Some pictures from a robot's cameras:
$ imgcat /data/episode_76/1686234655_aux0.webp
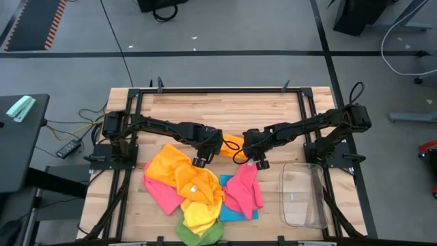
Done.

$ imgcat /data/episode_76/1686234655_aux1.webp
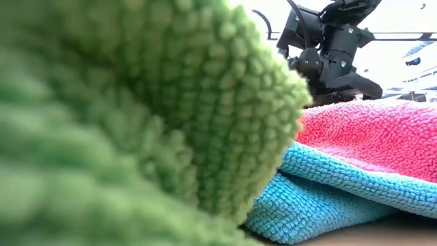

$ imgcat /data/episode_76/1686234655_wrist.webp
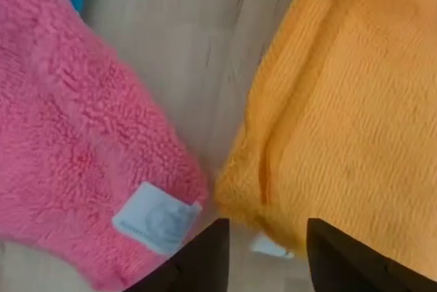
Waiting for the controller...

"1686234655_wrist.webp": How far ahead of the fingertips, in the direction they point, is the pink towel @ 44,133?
Approx. 20 mm
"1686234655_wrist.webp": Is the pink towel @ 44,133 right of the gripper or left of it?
Left
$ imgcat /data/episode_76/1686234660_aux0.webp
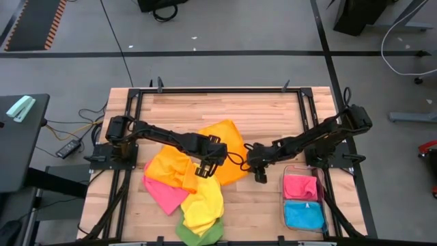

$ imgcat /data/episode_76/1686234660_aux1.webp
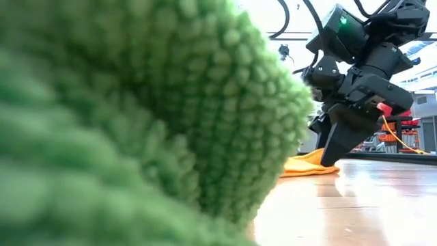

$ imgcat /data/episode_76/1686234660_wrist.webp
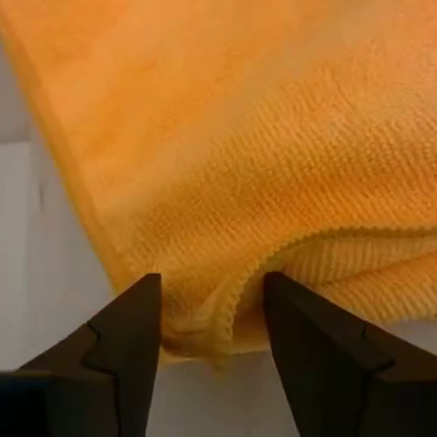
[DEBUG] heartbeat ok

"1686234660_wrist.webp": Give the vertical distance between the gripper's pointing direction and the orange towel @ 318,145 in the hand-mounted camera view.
Up by 38 mm
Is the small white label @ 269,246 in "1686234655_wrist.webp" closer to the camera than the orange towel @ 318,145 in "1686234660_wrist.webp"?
No
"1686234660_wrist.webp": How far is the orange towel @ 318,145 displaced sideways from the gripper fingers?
Right by 24 mm
